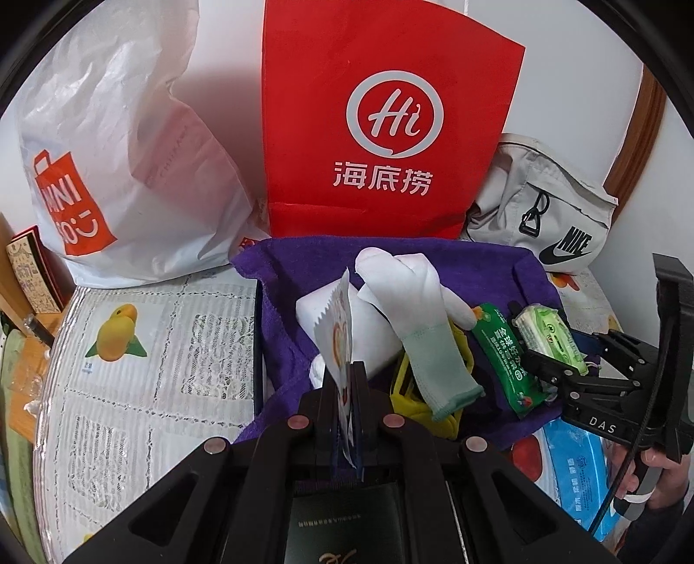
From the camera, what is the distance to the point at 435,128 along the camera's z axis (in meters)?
0.19

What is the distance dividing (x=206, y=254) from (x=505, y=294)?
33.3cm

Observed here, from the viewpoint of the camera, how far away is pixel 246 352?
0.21 meters

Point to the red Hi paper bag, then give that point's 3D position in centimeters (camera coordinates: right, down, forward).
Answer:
(386, 130), at (3.8, -14.7, 19.4)

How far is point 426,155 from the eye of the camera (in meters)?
0.21

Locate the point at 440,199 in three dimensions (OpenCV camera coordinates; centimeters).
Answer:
(10.4, -10.7, 25.4)

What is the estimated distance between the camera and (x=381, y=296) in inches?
6.82

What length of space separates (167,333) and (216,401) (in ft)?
0.27

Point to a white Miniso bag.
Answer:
(126,173)

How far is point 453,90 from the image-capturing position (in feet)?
0.52

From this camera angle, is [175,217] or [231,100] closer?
[175,217]

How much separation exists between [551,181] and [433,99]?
0.670 ft

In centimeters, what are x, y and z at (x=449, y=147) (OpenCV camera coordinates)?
(10.0, -14.5, 20.6)

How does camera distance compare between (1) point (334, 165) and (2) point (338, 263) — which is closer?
(1) point (334, 165)

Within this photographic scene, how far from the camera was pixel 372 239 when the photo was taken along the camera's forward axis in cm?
25.8

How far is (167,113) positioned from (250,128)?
0.15 meters

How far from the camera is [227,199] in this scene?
22.3 cm

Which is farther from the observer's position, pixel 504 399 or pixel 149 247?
pixel 504 399

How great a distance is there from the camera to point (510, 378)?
0.21m
